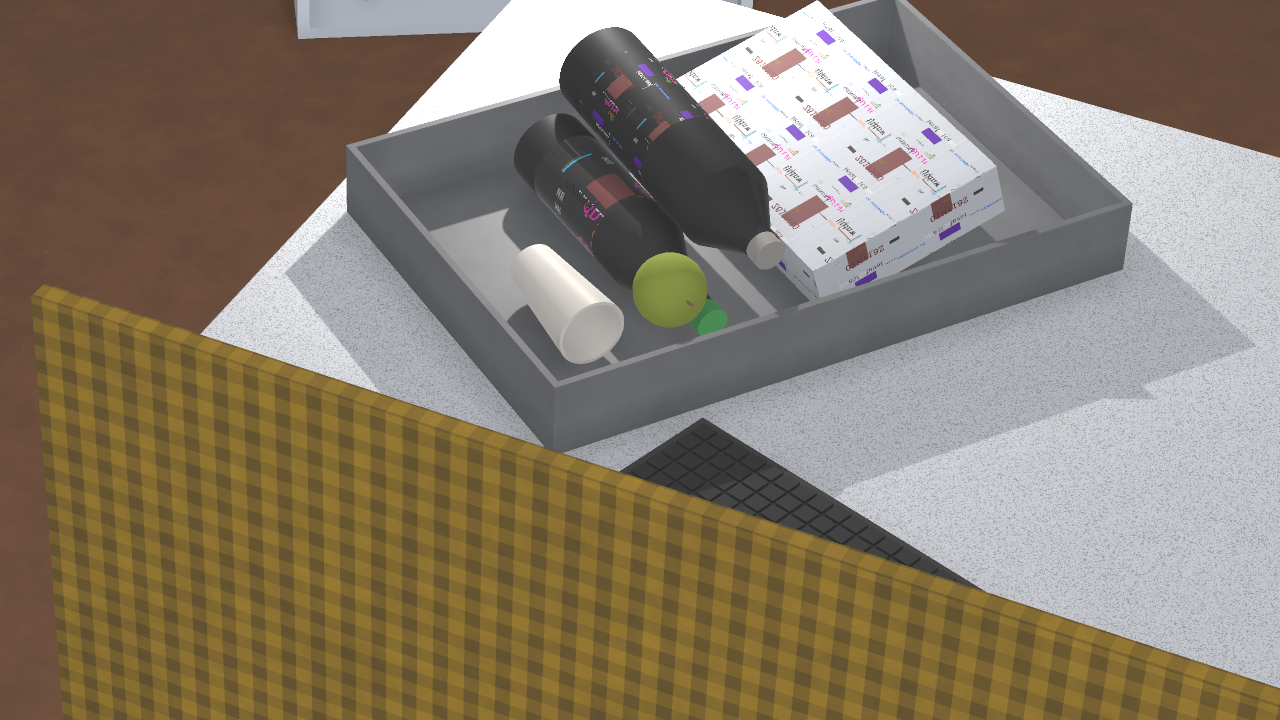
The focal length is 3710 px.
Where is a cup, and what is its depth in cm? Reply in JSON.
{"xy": [567, 304], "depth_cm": 324.7}
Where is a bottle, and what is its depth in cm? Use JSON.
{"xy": [670, 145], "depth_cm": 332.0}
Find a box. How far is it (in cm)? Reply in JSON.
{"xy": [844, 152], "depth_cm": 340.3}
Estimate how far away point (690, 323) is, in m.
3.274
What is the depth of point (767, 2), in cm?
530.0
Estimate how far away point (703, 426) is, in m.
3.192
